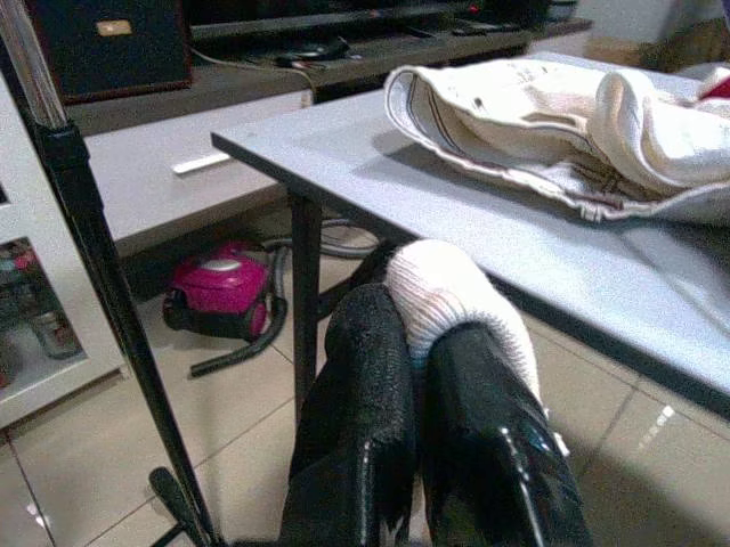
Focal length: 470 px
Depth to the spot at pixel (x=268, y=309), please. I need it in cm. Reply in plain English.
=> The spot at pixel (x=268, y=309) sits about 119.6 centimetres away.
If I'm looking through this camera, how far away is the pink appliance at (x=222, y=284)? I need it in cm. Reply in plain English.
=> About 111.3 centimetres.
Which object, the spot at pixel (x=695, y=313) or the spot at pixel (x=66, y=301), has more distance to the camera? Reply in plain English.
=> The spot at pixel (x=66, y=301) lies farther out.
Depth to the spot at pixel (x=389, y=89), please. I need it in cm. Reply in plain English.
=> Somewhere near 35.4 centimetres.
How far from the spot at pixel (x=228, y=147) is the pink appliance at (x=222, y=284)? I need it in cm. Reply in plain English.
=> That's roughly 73.7 centimetres.
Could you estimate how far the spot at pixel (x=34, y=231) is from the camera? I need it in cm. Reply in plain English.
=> Roughly 77.6 centimetres.
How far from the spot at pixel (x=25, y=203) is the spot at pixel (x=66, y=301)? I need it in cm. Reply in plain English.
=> About 21.8 centimetres, straight-line.
